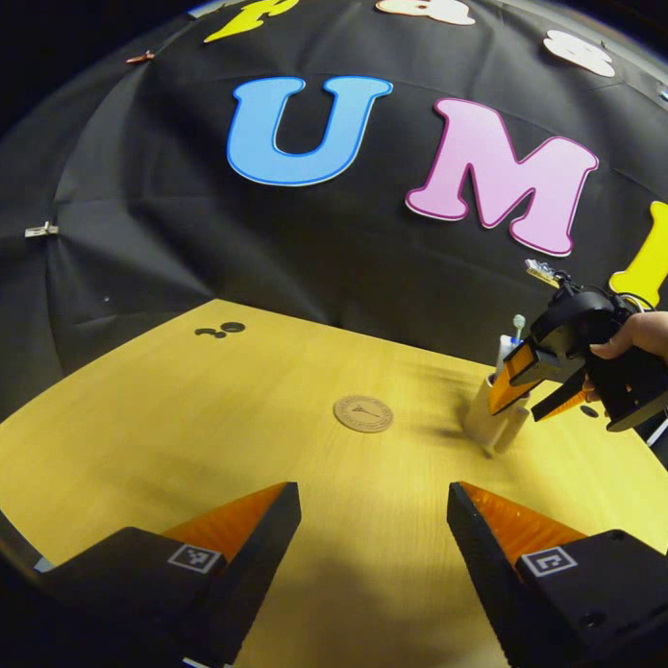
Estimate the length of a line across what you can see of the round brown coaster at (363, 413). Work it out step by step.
Actual span ≈ 8.9 cm
Edge pixels: (334, 408), (392, 419)
Apparent span = √((392 - 334)² + (419 - 408)²) = 59 px
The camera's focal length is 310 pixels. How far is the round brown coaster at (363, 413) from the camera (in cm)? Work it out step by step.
Depth = focal length · actual span / apparent span = 310 · 8.9 / 59 = 46.8 cm
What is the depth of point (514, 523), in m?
0.10
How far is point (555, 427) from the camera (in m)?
0.52
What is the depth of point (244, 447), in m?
0.32
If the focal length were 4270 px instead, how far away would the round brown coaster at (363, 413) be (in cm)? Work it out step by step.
Depth = focal length · actual span / apparent span = 4270 · 8.9 / 59 = 644.1 cm
